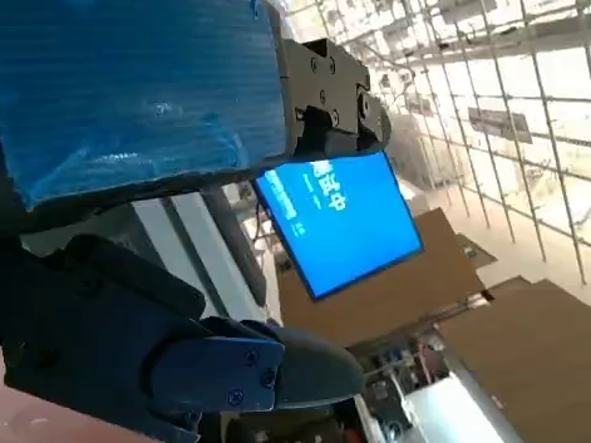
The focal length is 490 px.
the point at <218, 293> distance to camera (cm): 111
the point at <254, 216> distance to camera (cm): 136
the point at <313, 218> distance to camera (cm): 129
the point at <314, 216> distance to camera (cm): 129
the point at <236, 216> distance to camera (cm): 131
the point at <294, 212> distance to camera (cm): 127
